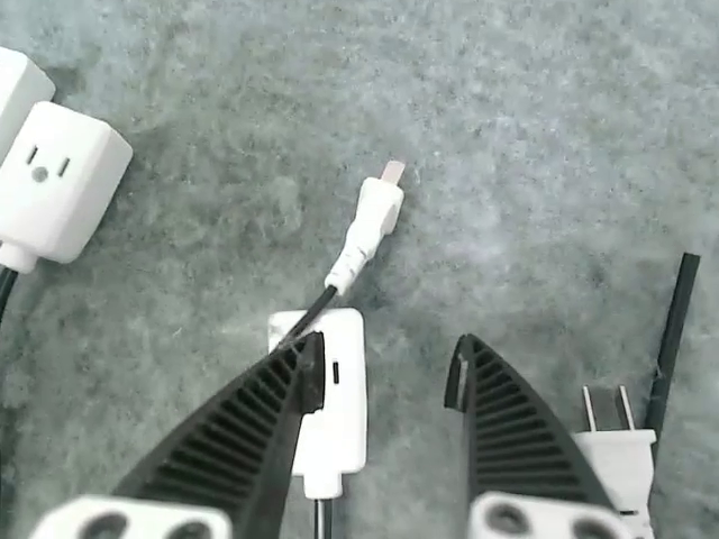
Operator: Which one is deeper in the image, the surface at (542, 56) or the surface at (689, 449)?
Robot: the surface at (542, 56)
Operator: So how far away from us is the socket @ (56, 181) in this picture?
Robot: ~17.2 cm
Operator: Tell me the distance from the viewpoint to the plug @ (612, 450).
Robot: ~15.7 cm
Operator: Estimate the camera's range to the surface at (502, 328).
Robot: ~17.6 cm
